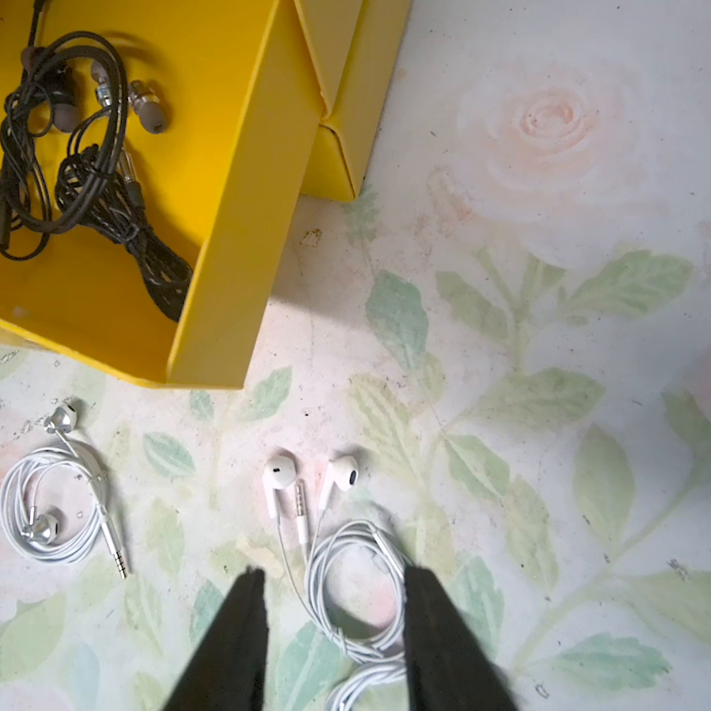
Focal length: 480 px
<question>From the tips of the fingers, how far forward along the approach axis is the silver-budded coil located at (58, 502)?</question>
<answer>About 5.5 inches along the axis.</answer>
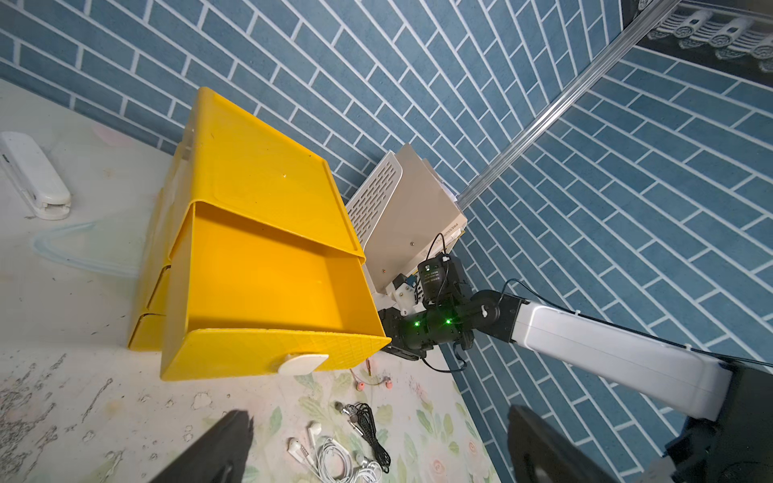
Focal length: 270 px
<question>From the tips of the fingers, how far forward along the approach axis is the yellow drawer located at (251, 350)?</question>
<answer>About 3.4 inches along the axis.</answer>
